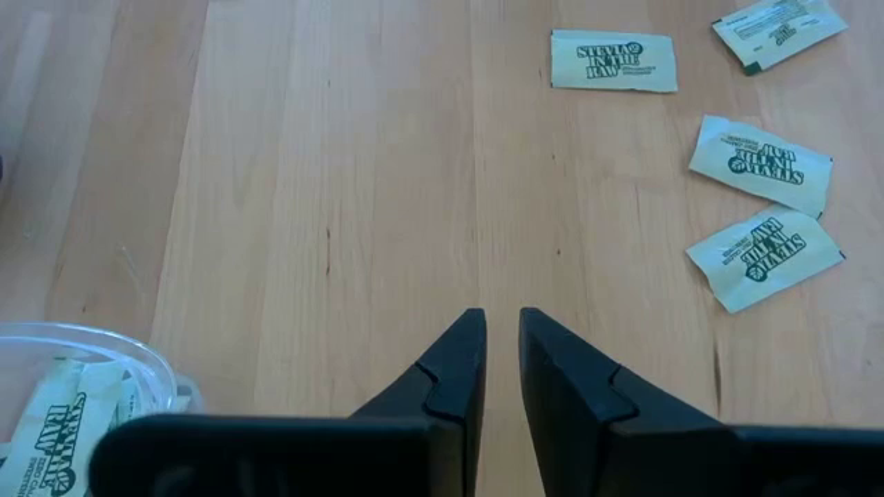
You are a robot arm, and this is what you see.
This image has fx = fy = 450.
The estimated width of the pale sachet at (775, 249) is 3.3 cm.
At its longest, the white sachet at (602, 60) measures roughly 6.3 cm.
Straight-line distance, the pale sachet at (775, 249) to the white sachet at (602, 60): 12.1 cm.
